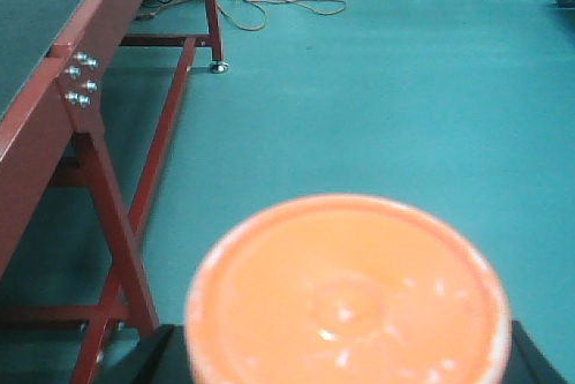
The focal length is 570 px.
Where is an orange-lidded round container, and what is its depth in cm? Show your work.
Position in the image: (349, 326)
Opposite edges: (187, 347), (509, 347)
Size in the image = 509 − 187 = 322 px
True size ≈ 4.9 cm
Depth = focal length × true size ÷ size in the image = 570 × 4.9 ÷ 322 = 8.7 cm
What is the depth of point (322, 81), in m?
2.24
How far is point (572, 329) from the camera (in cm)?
141.6
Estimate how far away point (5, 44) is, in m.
0.86
